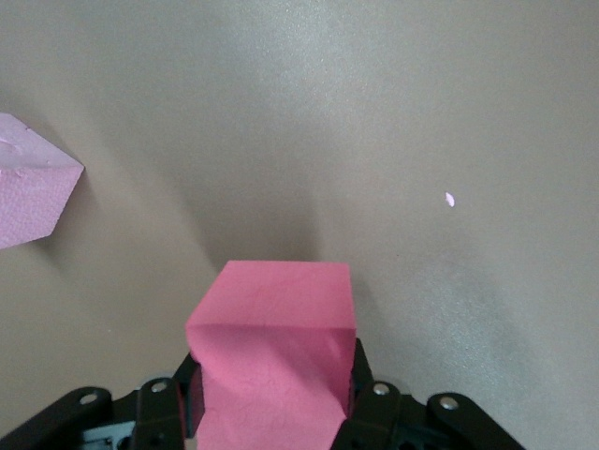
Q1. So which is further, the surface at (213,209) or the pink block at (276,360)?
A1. surface at (213,209)

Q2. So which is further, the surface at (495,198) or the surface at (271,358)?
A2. surface at (495,198)

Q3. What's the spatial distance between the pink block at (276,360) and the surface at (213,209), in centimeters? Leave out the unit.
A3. 13.2

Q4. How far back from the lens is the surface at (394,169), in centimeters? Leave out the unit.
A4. 21.5

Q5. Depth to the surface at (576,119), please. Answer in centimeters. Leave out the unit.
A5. 19.7

